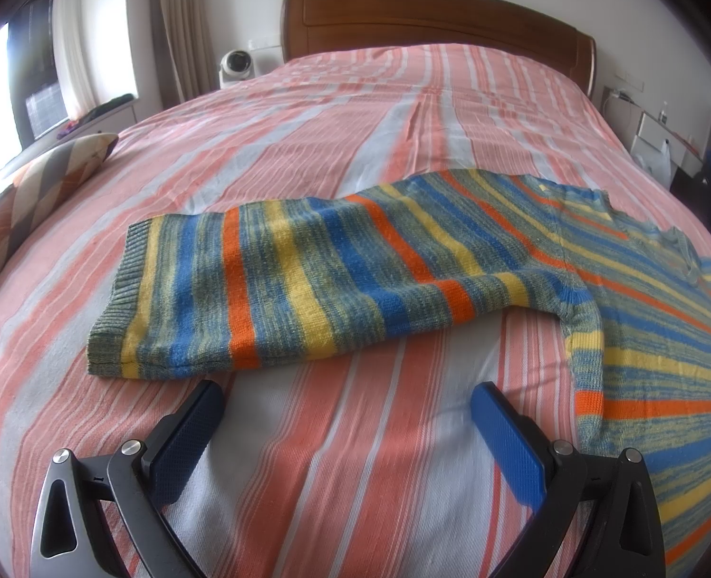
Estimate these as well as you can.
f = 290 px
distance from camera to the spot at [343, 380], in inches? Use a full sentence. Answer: The spot at [343, 380] sits 3.9 in from the camera.
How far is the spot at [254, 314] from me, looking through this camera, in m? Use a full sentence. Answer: The spot at [254, 314] appears at a camera distance of 0.110 m.
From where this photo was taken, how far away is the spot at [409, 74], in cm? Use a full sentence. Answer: The distance from the camera to the spot at [409, 74] is 90.0 cm.
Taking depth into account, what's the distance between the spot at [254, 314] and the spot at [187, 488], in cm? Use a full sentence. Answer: The straight-line distance between the spot at [254, 314] and the spot at [187, 488] is 7.2 cm.
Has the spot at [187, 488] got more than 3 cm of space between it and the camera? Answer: Yes
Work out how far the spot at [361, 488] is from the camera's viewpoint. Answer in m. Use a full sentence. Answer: The estimated depth of the spot at [361, 488] from the camera is 0.074 m.
